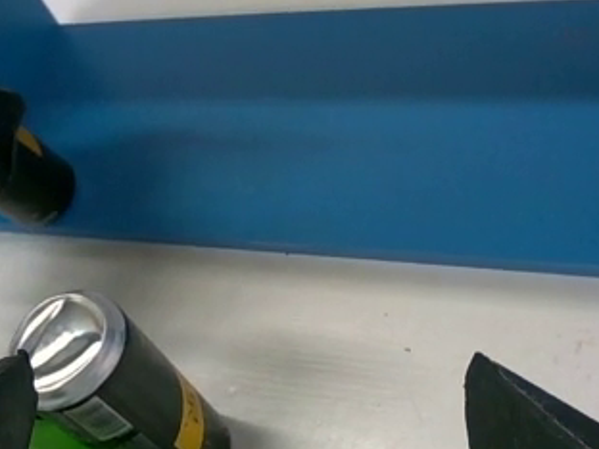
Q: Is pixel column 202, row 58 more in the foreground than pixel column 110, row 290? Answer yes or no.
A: no
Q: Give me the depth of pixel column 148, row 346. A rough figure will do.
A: roughly 334 millimeters
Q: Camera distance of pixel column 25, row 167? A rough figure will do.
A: roughly 480 millimeters
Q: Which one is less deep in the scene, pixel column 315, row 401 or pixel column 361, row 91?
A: pixel column 315, row 401
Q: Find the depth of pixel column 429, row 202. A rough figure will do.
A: roughly 463 millimeters
